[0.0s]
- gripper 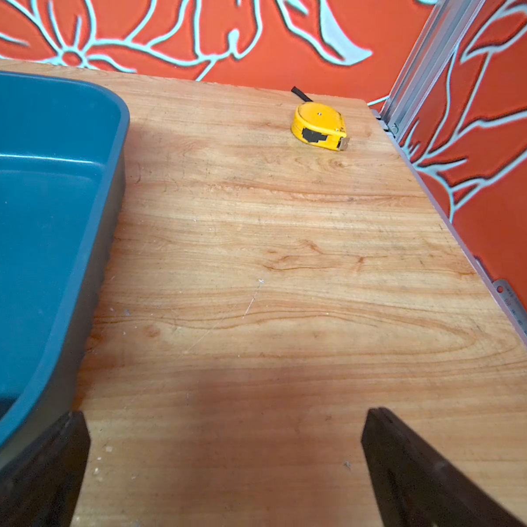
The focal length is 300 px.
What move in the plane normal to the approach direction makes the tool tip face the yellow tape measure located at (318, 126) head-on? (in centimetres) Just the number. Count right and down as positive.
10.0, -6.3
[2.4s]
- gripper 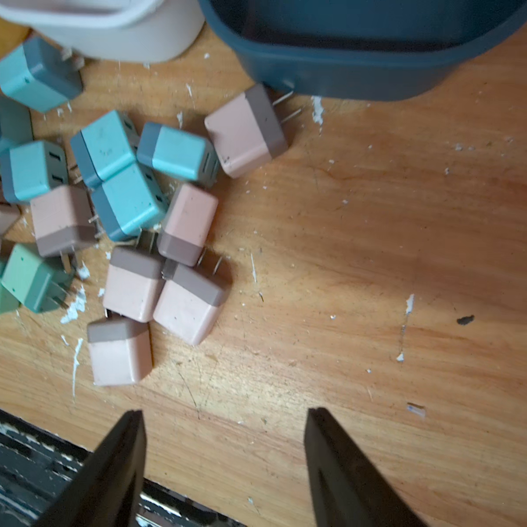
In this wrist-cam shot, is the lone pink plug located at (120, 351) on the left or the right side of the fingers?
left
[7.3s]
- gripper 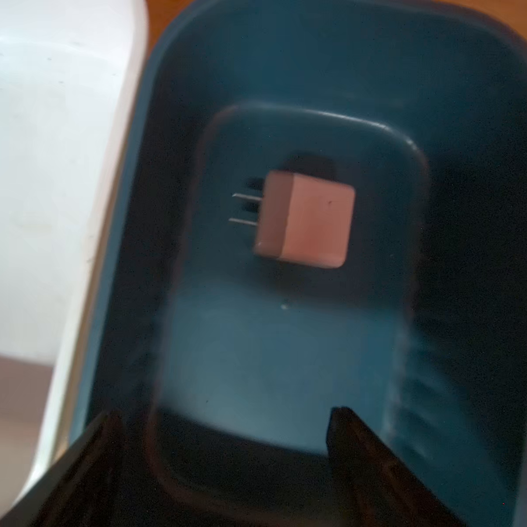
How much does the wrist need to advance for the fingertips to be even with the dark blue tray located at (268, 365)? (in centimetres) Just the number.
6.5
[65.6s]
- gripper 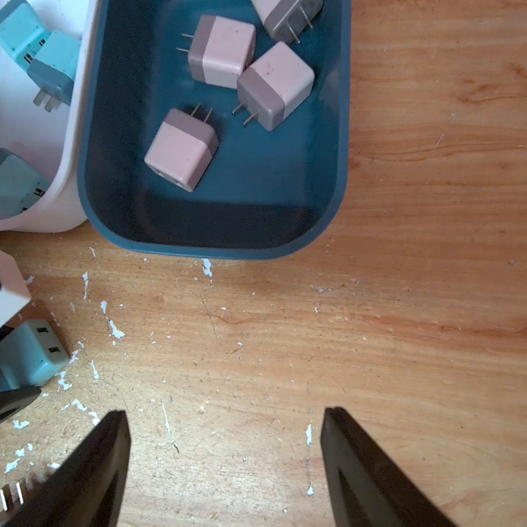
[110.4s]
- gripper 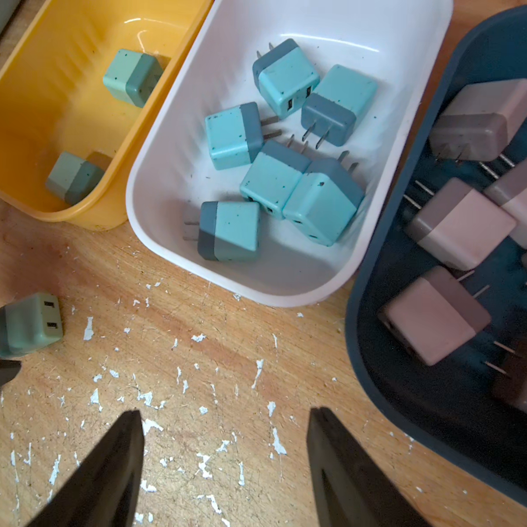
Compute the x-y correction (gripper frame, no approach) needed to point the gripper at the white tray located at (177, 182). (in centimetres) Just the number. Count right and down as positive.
-4.4, -2.6
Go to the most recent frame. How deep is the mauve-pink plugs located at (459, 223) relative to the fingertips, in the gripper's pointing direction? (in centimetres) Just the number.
11.6
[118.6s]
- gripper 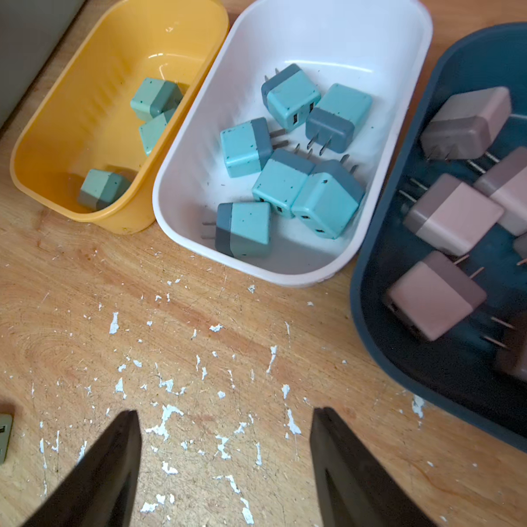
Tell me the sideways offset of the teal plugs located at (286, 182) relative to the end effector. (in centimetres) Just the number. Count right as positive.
5.0
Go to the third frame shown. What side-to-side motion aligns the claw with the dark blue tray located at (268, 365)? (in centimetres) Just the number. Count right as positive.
2.4
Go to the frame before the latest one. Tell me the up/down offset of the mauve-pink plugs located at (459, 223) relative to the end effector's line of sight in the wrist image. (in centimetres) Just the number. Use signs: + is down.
-2.1
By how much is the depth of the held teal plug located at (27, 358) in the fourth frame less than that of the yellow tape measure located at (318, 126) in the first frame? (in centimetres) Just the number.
11.0
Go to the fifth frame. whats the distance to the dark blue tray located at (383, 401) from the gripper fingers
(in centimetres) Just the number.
9.2
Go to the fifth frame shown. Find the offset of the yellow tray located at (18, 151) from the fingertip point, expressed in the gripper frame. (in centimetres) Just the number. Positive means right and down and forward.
-21.0, -4.4, 24.5
